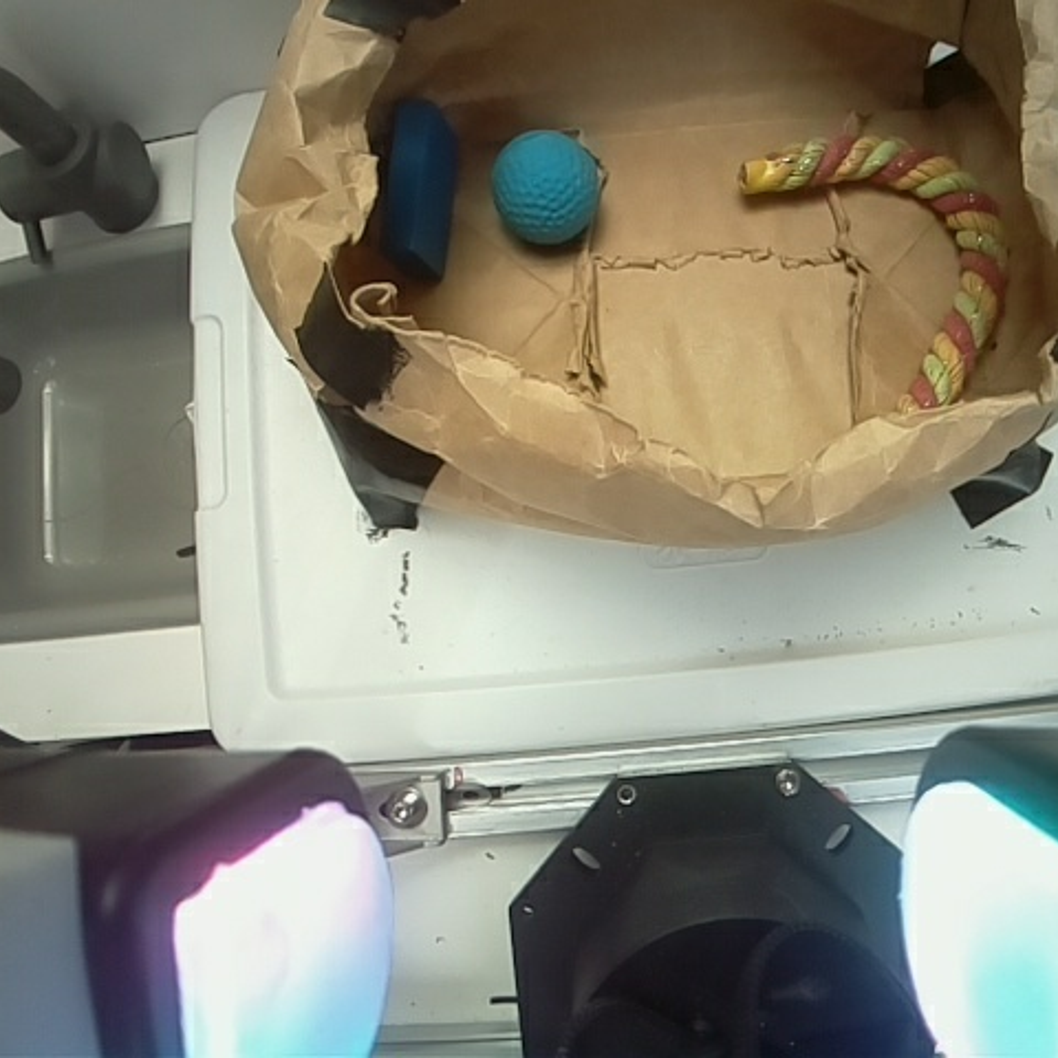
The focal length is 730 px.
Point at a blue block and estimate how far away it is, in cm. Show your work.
Position in the image: (422, 181)
Endpoints: (412, 277), (428, 101)
Apparent span = sqrt((428 - 412)^2 + (277 - 101)^2) = 177 px
Actual span: about 6.9 cm
Depth = focal length * actual span / apparent span = 730 * 6.9 / 177 = 28.5 cm
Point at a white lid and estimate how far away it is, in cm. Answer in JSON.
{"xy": [719, 618], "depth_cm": 28.2}
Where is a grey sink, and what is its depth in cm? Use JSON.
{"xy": [58, 483], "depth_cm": 32.6}
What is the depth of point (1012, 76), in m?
0.233
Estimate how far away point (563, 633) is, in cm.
28.3
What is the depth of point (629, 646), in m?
0.282
